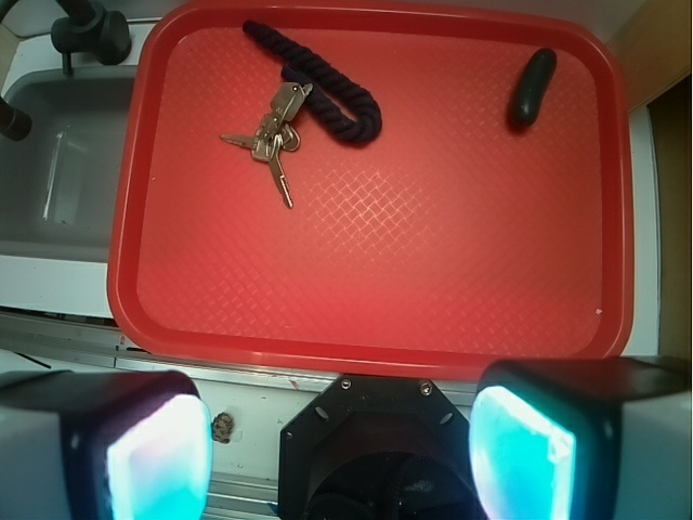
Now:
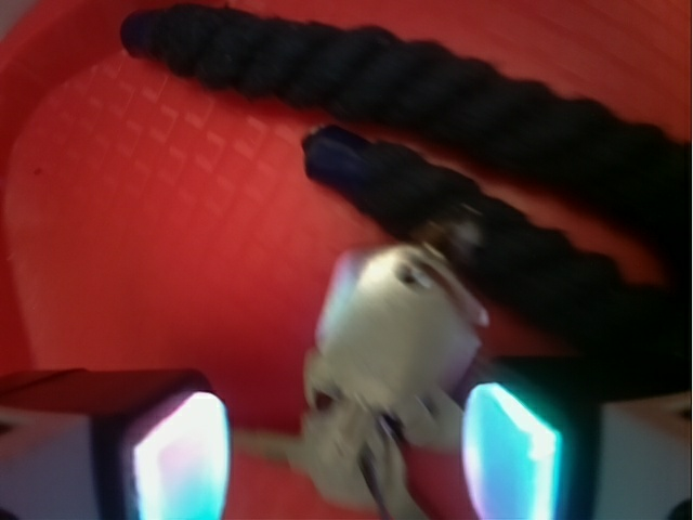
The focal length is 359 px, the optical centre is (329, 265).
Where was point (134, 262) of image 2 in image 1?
[218, 86]
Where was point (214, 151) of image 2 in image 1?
[256, 64]
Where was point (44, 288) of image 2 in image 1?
[178, 85]
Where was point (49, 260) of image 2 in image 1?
[184, 77]
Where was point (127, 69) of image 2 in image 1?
[237, 33]
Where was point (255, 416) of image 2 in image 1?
[240, 137]
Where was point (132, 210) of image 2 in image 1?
[223, 72]
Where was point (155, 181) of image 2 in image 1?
[234, 66]
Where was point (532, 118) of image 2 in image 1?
[334, 77]
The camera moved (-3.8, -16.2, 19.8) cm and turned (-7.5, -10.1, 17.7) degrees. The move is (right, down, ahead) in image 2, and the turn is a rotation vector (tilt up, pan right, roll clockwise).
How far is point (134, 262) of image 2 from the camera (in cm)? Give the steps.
In image 1: (218, 86)
Lens distortion: small
Without the rotation = (218, 86) rotated by (7.5, 10.1, -17.7) degrees = (222, 70)
Parallax in y = 70 - 262 = -192 px
Pixels from centre = 70 - 265 = -195 px
Depth = (focal length * move down - pixels from centre * move ahead) / parallax = (359 * (-16.2) - (-195) * 19.8) / (-192) = (-5815.8 - (-3861)) / (-192) = -1954.8 / (-192) = 10.2 cm
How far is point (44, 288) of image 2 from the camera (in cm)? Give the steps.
In image 1: (178, 85)
Lens distortion: too large to triangulate
Estimated depth ≈ 10.3 cm
